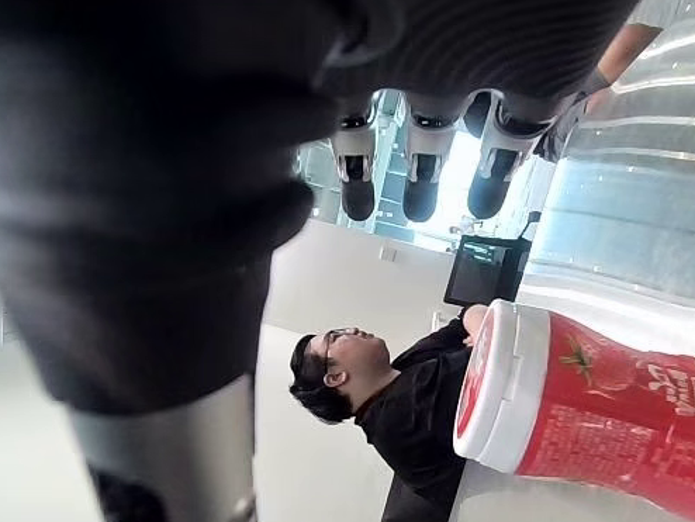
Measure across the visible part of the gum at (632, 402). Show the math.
Actual size ≈ 4.9 cm
Edges: (607, 489), (647, 352)
Size in the image = √((647 - 607)² + (489 - 352)²) = 143 px
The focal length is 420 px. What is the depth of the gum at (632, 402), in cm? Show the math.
Depth = focal length × actual size / size in the image = 420 × 4.9 / 143 = 14.4 cm
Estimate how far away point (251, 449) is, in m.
0.074
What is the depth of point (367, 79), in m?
0.079
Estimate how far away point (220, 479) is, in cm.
6.8
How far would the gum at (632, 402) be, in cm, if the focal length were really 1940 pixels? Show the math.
Depth = focal length × actual size / size in the image = 1940 × 4.9 / 143 = 66.5 cm
